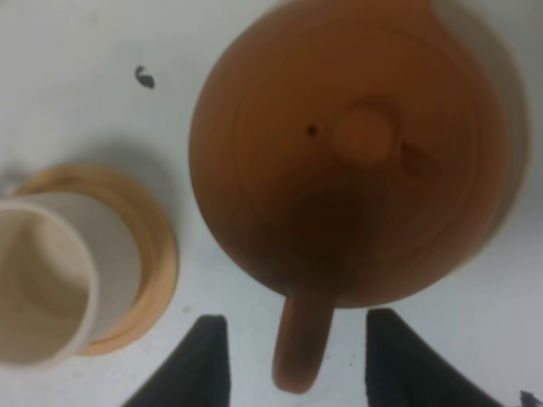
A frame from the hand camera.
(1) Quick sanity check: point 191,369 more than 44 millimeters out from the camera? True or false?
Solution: True.
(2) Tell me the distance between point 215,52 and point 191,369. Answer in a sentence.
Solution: The segment joining point 215,52 and point 191,369 has a length of 129 millimeters.
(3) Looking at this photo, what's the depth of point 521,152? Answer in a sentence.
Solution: From the look of it, point 521,152 is 183 millimeters from the camera.
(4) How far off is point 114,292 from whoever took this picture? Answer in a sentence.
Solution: The depth at point 114,292 is 166 millimeters.
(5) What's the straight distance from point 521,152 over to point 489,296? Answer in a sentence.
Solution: In the real scene, point 521,152 and point 489,296 are separated by 52 millimeters, point to point.
